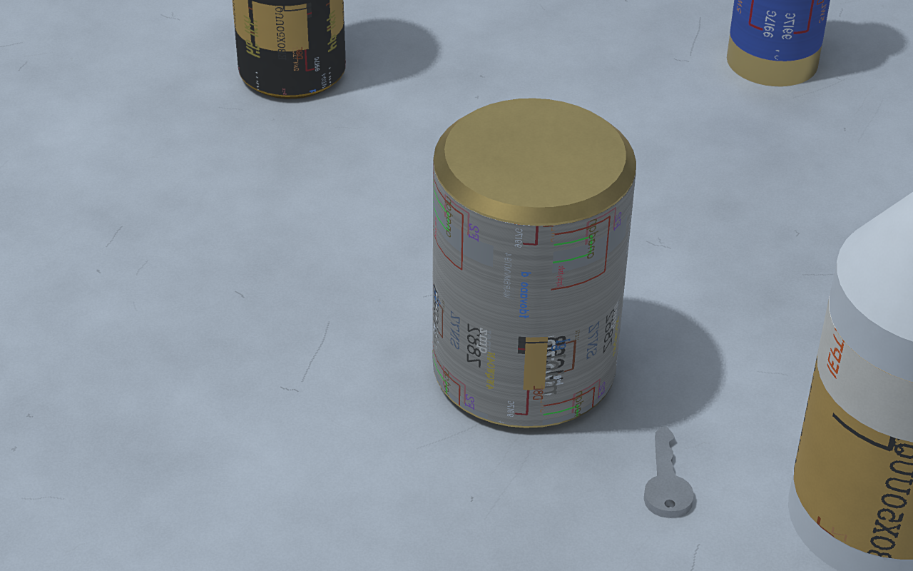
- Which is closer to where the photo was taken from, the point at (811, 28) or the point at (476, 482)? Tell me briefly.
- the point at (476, 482)
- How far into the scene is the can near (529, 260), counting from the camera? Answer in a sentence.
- Its depth is about 0.613 meters.
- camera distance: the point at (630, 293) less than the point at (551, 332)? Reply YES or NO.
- NO
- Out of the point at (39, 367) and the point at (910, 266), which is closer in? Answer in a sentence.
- The closer one is the point at (910, 266).
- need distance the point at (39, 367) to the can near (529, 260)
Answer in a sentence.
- They're about 0.216 meters apart.
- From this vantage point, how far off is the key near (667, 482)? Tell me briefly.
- Estimated at 0.649 meters.
